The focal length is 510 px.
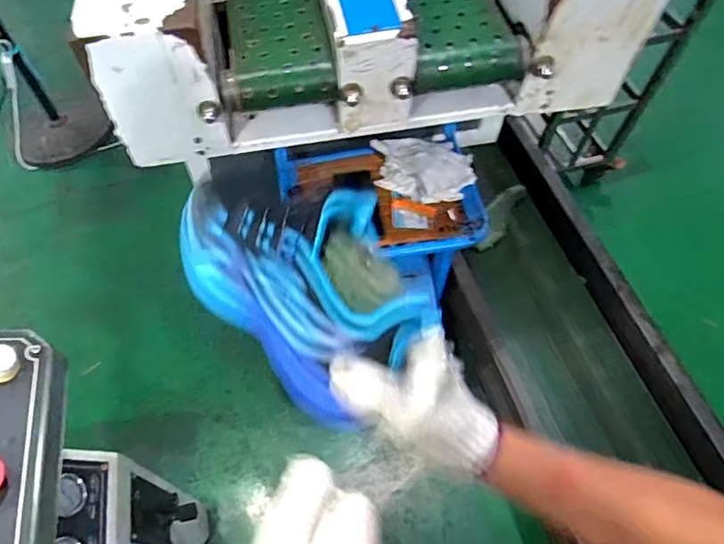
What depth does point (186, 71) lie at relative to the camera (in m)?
0.610

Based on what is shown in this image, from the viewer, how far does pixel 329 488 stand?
22.7 cm

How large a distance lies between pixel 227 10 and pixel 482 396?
1.066 meters

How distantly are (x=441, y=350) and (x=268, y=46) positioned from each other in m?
0.519

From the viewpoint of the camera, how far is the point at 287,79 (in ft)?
2.167

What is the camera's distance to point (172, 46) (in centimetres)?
58.1

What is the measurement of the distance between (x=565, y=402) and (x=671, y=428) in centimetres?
22.9

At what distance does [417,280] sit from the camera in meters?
1.276

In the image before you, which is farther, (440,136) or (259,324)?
(440,136)

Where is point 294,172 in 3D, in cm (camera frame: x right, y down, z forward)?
(-13.6, -19.7, 100.1)

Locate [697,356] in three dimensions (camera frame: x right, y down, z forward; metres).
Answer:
(1.071, 0.272, 1.765)

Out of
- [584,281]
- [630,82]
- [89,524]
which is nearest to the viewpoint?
[89,524]

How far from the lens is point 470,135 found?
1.206 m

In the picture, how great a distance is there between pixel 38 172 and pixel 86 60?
4.904ft

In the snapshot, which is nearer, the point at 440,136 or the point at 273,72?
the point at 273,72

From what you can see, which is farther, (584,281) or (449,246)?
(584,281)

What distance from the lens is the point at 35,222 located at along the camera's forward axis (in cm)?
173.3

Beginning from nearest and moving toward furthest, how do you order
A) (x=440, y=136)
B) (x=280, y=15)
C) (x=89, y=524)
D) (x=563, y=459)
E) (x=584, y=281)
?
1. (x=563, y=459)
2. (x=89, y=524)
3. (x=280, y=15)
4. (x=440, y=136)
5. (x=584, y=281)

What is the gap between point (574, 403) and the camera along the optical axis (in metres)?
1.239

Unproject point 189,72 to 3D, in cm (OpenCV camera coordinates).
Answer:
(-21.4, -24.7, 61.3)

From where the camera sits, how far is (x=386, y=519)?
128.9 cm

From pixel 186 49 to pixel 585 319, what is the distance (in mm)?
1164

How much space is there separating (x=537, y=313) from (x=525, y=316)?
33mm
